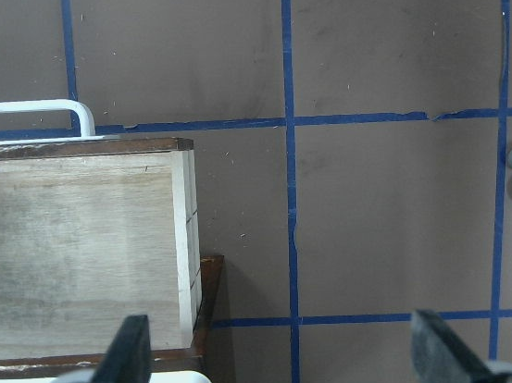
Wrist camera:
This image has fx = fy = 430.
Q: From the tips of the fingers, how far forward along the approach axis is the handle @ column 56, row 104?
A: 18.6 centimeters ahead.
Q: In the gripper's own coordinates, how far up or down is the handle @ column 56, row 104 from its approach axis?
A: Move 8.9 centimeters up.
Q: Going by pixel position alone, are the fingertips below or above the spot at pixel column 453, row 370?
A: In the photo, the fingertips are above the spot at pixel column 453, row 370.
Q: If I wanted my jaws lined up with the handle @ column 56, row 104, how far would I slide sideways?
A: My estimate is 16.2 centimeters left.
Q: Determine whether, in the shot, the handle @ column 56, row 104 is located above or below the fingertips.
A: In the shot, the handle @ column 56, row 104 is above the fingertips.
